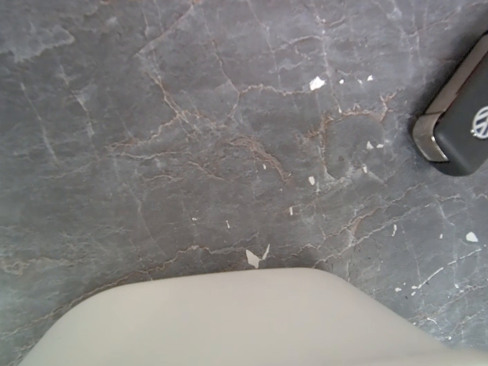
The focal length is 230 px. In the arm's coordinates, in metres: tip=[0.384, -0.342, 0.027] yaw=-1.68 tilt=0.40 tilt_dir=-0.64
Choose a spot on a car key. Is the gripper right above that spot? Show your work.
Car key: pixel (482, 102)
Spot straight below the gripper: (217, 309)
Error right in the image ≈ 0.104 m
Error up in the image ≈ 0.082 m
Image right, in the arm's axes = (cos(yaw), sin(yaw)) = (cos(-1.68), sin(-1.68)) = (-0.109, -0.994)
Image up, in the arm's axes = (-sin(yaw), cos(yaw)) = (0.994, -0.109)
Move = error right × image right + error up × image up = 0.104 × (-0.109, -0.994) + 0.082 × (0.994, -0.109) = (0.070, -0.112) m
New position = tip + move = (0.384, -0.342) + (0.070, -0.112) = (0.454, -0.454) m
Length of the move = √(0.070² + (-0.112)²) = 0.132 m
Lined up (within 0.02 m)? 0.132 ≥ 0.02, so no
